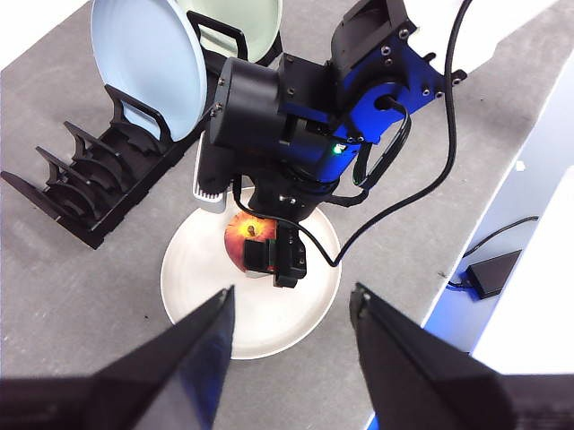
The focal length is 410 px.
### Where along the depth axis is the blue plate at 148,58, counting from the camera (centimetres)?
53.5 centimetres

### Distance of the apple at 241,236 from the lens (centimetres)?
39.0 centimetres

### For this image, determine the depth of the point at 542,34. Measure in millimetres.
599 millimetres

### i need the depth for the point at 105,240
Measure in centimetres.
52.0 centimetres

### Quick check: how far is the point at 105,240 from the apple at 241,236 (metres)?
0.230 metres

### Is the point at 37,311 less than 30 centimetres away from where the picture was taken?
no

